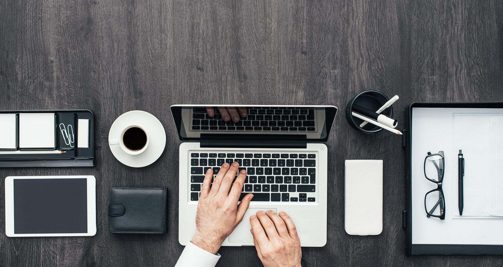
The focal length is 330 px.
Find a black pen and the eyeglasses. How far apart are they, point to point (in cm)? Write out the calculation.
Black pen: at (460, 180), depth ~ 71.5 cm
Eyeglasses: at (437, 178), depth ~ 72.6 cm
Gap in the image plane ~ 4.4 cm
Depth gap = 72.6 - 71.5 = 1.1 cm
Distance = sqrt(gap in the image plane**2 + depth gap**2) = sqrt(4.4**2 + 1.1**2) = 4.5 cm
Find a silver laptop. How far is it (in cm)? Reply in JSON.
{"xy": [264, 162], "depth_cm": 72.6}
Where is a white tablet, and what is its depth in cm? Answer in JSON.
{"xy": [50, 205], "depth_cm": 73.6}
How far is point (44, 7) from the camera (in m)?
0.754
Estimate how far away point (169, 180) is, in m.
0.744
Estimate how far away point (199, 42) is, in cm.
74.7
